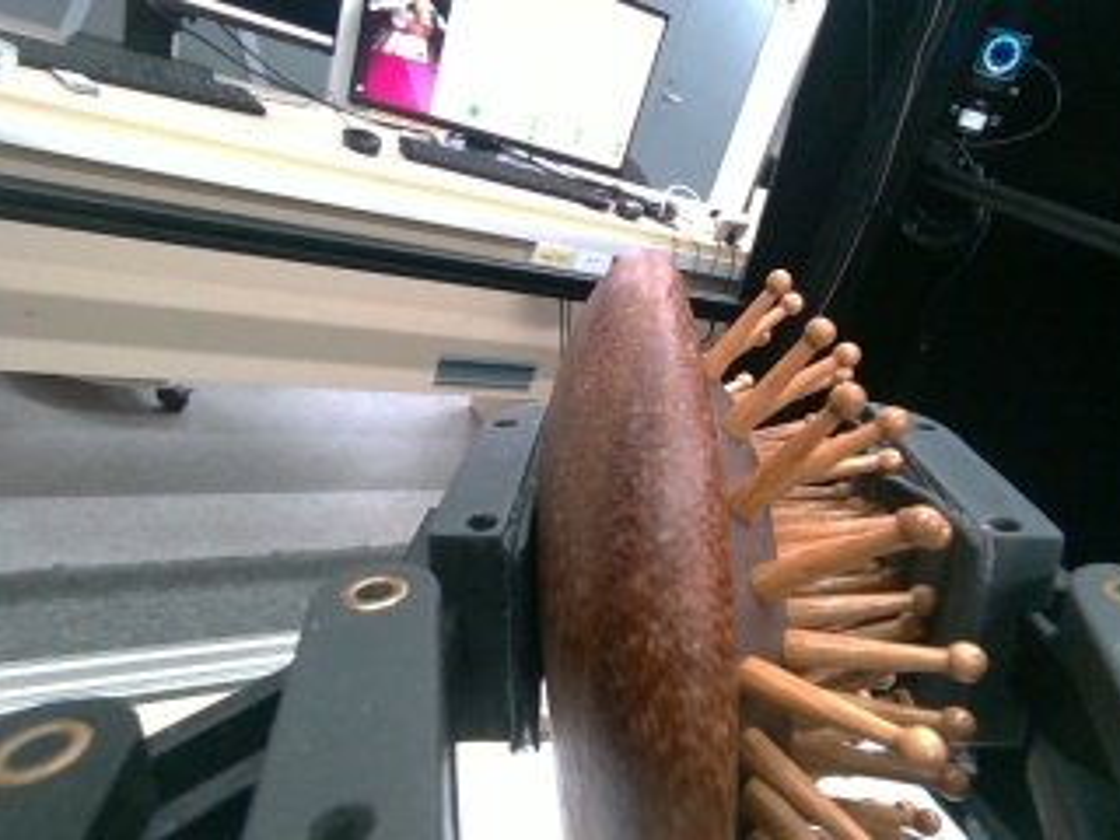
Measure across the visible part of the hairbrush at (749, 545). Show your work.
True size ≈ 4.4 cm
Edges: (541, 550), (947, 542)
Size in the image = √((947 - 541)² + (550 - 542)²) = 406 px
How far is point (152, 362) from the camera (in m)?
1.264
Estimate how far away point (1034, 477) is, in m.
1.286
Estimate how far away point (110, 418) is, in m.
1.661
